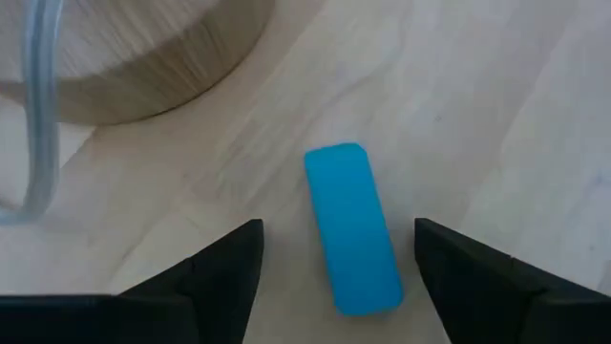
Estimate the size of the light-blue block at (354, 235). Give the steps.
Real span ≈ 5.6 cm
Edge pixels: (334, 145), (372, 312)
Span in the image = sqrt((372 - 334)^2 + (312 - 145)^2) = 171 px
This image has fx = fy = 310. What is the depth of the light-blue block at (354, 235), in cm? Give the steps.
Depth = focal length * real span / span in the image = 310 * 5.6 / 171 = 10.2 cm
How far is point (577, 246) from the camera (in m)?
0.10
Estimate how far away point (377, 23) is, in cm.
13.4
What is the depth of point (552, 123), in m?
0.12
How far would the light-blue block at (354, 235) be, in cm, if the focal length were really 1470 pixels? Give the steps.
Depth = focal length * real span / span in the image = 1470 * 5.6 / 171 = 48.1 cm
